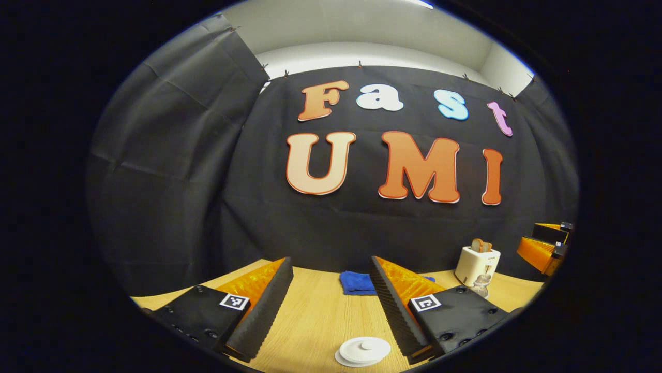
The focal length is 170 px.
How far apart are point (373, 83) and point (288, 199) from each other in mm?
878

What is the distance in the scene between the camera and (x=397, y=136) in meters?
0.675

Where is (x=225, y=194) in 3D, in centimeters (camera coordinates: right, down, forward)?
(-54.2, 3.6, 72.6)

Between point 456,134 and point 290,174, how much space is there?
34.35 inches

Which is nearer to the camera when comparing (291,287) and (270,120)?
(291,287)

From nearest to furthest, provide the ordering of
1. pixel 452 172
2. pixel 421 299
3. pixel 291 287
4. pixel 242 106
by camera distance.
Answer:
pixel 421 299
pixel 291 287
pixel 452 172
pixel 242 106

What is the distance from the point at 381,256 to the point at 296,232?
39.5 cm

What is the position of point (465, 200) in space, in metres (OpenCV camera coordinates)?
(0.612, 0.064, 0.571)

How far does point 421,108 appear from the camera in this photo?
685 millimetres

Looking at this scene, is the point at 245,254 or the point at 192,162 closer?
the point at 192,162

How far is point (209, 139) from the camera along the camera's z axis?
0.581 metres

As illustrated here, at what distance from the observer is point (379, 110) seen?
73.3cm

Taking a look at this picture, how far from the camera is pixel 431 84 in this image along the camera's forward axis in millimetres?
685

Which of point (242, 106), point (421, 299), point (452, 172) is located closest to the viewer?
point (421, 299)

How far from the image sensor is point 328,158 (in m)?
0.745

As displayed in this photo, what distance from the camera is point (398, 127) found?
0.694m

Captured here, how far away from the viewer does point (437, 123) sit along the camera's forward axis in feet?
2.146

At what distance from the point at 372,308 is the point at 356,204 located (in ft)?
1.522

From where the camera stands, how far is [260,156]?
0.799m

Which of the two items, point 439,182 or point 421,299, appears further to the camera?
point 439,182

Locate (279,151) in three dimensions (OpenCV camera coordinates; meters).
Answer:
(-0.267, -0.218, 0.802)

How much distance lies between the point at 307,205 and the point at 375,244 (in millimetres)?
354

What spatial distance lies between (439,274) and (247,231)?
3.182 feet
